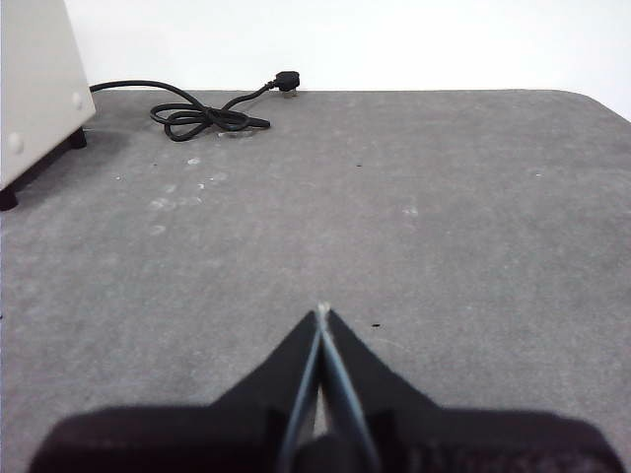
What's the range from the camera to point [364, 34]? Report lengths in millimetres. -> Close to 679 mm.
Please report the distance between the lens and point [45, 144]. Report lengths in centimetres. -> Estimated at 44.0 cm.
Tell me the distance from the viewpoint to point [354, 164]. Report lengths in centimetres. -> 49.3 cm from the camera.
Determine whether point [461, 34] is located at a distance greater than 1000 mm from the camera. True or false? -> false
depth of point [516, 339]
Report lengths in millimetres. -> 280 mm.
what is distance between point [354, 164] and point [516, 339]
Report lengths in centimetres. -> Roughly 27.1 cm.
